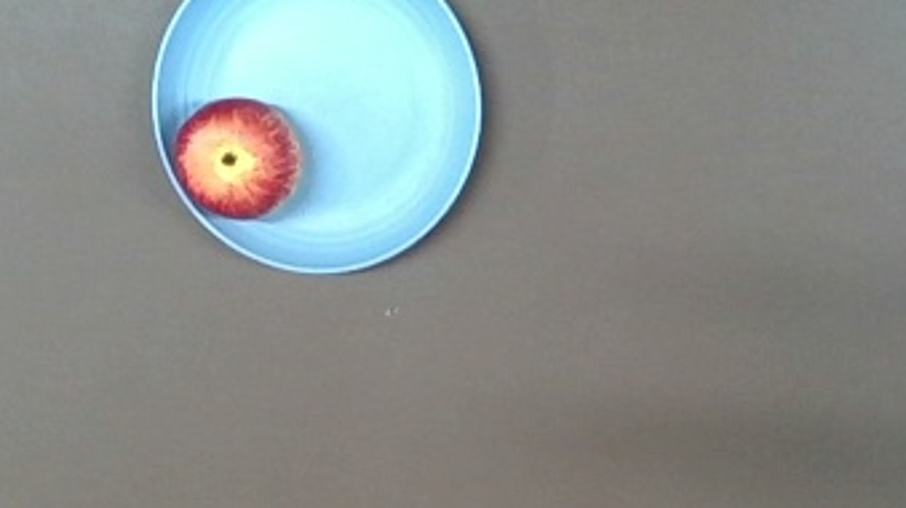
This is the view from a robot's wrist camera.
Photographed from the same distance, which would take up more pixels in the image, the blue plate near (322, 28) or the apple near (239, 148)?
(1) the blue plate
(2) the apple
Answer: (1) the blue plate
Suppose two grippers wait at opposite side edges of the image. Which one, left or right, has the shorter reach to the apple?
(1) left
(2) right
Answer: (1) left
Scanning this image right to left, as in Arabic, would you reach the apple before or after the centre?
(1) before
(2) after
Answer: (2) after
